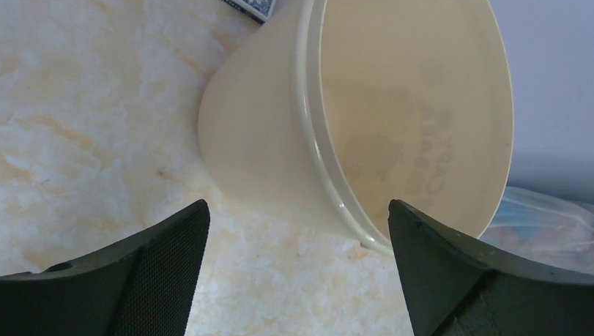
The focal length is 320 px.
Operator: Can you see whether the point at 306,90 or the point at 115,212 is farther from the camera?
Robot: the point at 115,212
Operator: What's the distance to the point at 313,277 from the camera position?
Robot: 0.460 meters
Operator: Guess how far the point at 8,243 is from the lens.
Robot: 0.274 meters
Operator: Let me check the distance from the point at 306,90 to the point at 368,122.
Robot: 0.222 meters
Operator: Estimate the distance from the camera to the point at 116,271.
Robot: 0.075 meters
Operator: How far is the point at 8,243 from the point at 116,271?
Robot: 0.291 meters
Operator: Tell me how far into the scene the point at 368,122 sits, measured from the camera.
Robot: 0.371 meters
